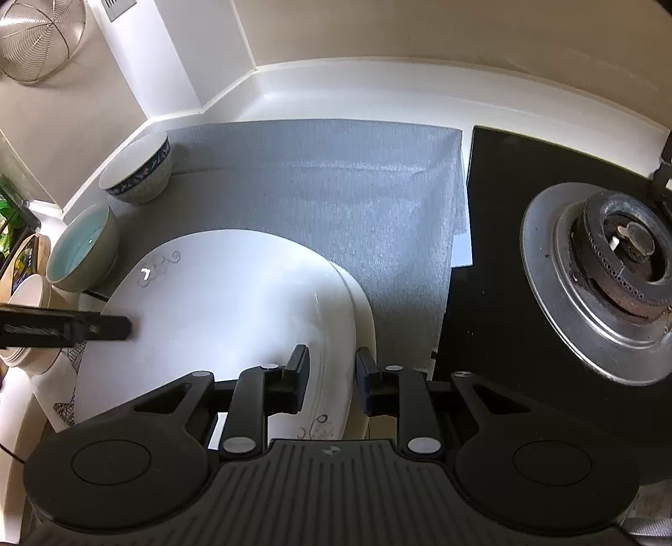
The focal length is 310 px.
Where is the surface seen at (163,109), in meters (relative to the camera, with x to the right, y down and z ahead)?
(-0.267, -0.276, 0.407)

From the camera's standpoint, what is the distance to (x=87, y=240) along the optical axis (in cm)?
33.2

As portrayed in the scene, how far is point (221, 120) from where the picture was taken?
41.5 cm

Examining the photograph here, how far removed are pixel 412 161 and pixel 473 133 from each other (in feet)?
0.345

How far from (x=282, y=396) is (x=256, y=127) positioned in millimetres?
379

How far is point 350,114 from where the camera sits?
14.00 inches

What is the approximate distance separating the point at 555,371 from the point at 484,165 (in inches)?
8.09

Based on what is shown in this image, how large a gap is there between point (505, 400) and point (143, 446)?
87mm

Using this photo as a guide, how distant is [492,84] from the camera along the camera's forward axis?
320 mm

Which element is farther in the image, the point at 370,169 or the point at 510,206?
the point at 370,169

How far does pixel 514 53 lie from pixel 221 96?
0.424 m

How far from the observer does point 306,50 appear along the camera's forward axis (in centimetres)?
39.3

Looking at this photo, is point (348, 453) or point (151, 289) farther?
point (151, 289)

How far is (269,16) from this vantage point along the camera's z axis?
0.352 metres

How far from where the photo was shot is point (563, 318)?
0.173 meters

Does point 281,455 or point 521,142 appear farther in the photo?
point 521,142

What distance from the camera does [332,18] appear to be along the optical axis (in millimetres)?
332

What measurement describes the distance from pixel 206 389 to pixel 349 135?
1.036 ft

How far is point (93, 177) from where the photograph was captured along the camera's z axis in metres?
0.373

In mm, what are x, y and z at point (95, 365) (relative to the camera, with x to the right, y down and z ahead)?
(-151, 55, 159)

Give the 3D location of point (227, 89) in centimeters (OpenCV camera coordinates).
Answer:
(-15.7, -29.7, 41.1)

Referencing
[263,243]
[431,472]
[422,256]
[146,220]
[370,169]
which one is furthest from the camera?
[146,220]

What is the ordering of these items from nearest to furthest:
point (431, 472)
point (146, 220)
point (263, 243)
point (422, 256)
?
point (431, 472)
point (263, 243)
point (422, 256)
point (146, 220)
